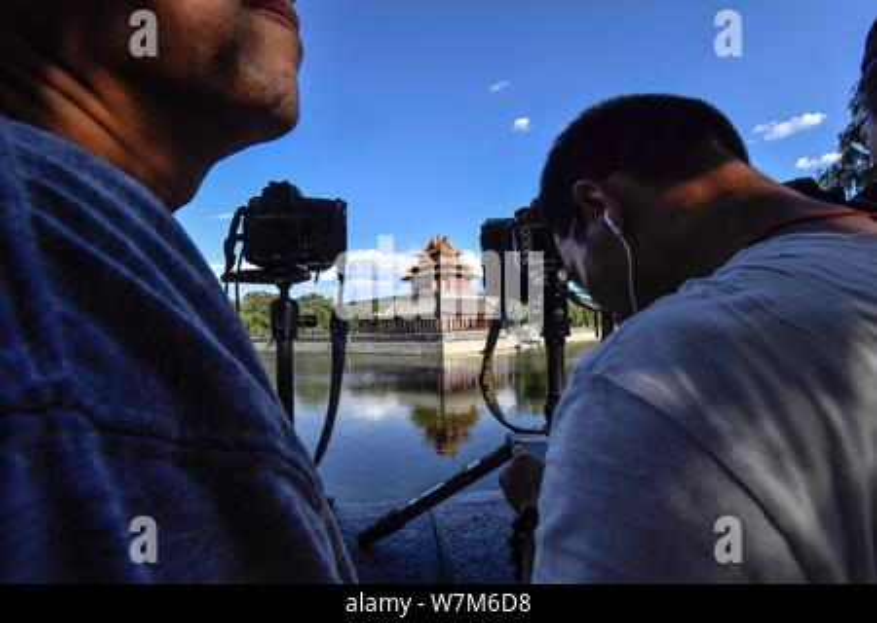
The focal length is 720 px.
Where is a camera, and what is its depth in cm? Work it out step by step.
Location: (517, 256)
Edges: (503, 318), (534, 201)
Span in the image = √((534 − 503)² + (318 − 201)²) = 121 px
Real span ≈ 18.2 cm
Depth = focal length × real span / span in the image = 720 × 18.2 / 121 = 108.3 cm
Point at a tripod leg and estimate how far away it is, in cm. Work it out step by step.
Location: (435, 495)
Edges: (359, 544), (513, 448)
Span in the image = √((513 − 359)² + (544 − 448)²) = 181 px
Real span ≈ 28.1 cm
Depth = focal length × real span / span in the image = 720 × 28.1 / 181 = 111.8 cm
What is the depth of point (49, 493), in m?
0.332
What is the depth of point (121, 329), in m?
0.356
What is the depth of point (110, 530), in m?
0.336
